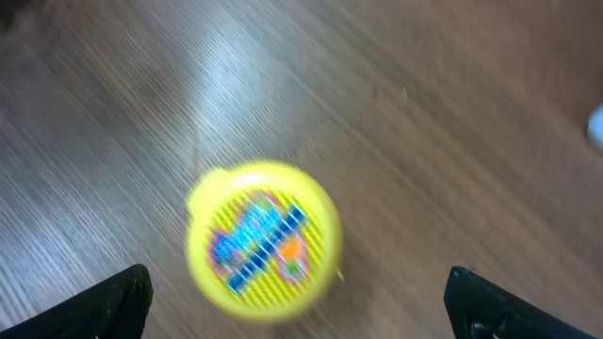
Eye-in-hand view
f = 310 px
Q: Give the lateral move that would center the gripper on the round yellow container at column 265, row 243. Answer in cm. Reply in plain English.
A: That's 1.1cm to the left.
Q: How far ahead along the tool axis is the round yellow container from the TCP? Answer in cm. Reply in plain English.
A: Still 0.8cm.
